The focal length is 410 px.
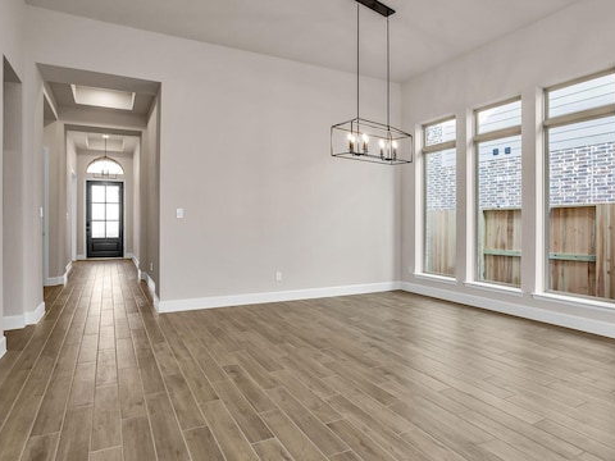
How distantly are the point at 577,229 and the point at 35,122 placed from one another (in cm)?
599

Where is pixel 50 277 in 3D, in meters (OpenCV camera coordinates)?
(-4.39, 0.80, 7.14)

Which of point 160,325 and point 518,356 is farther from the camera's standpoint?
point 160,325

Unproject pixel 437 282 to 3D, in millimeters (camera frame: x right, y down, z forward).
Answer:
(1914, 763, 5945)

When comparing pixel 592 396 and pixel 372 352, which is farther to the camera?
pixel 372 352

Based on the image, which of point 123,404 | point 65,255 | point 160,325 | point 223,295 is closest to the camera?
point 123,404

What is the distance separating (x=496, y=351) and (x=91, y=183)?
474 inches

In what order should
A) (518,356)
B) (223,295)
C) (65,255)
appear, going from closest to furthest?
(518,356) < (223,295) < (65,255)

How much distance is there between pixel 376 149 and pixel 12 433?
561 cm

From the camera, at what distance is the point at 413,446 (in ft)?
6.43

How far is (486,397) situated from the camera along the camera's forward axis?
2.51m

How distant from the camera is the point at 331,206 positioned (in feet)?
20.1

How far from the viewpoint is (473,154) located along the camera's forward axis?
18.1 ft

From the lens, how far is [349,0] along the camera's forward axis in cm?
419

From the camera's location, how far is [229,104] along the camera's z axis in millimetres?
5379

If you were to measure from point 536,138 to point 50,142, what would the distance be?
7.23m

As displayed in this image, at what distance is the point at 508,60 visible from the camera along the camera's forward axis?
16.0ft

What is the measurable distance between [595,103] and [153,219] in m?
5.76

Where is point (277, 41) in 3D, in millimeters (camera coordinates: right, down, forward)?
(-375, -2382, 5171)

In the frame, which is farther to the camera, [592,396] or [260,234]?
[260,234]

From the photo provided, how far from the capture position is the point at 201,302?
5198 mm

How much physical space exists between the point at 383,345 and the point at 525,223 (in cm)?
241

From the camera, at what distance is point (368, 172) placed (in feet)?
21.1
